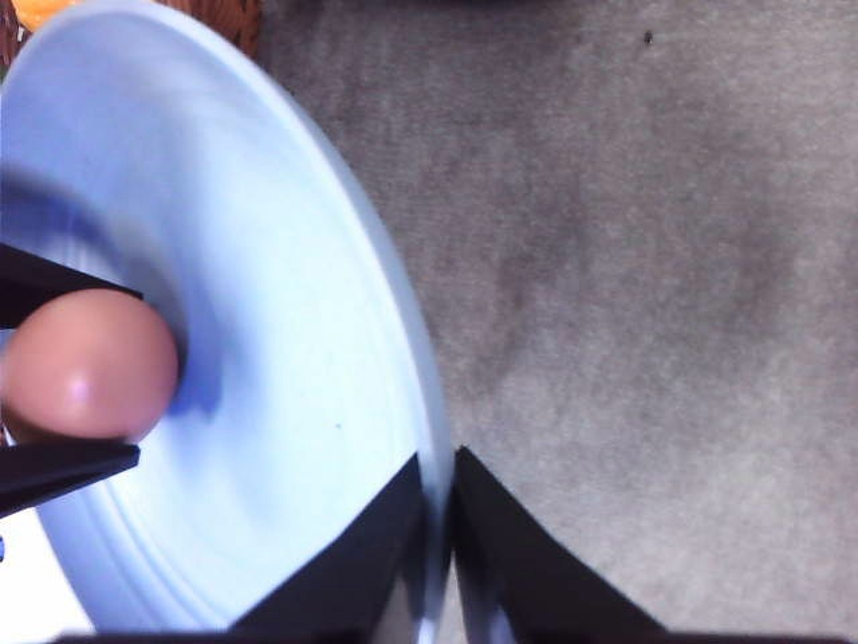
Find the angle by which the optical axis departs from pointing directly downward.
About 35 deg.

